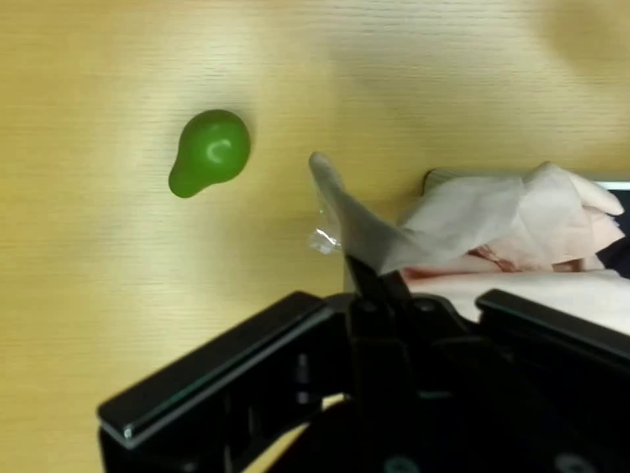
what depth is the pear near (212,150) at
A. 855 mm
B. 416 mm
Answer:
B.
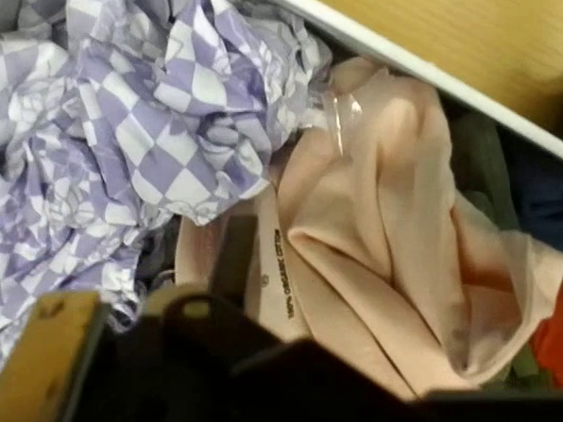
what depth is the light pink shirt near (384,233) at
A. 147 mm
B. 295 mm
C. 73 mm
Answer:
B.
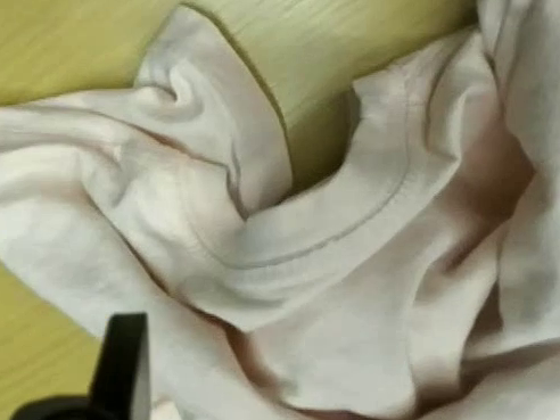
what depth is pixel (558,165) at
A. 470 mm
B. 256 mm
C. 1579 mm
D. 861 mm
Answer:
B.
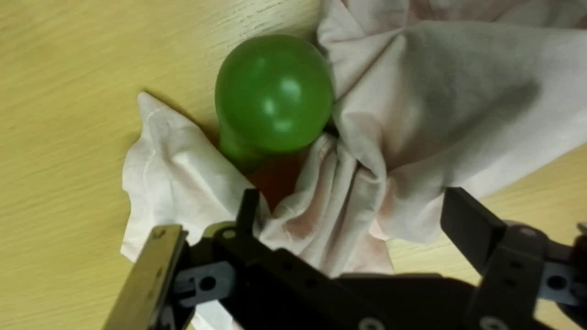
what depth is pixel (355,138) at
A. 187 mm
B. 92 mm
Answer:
A.
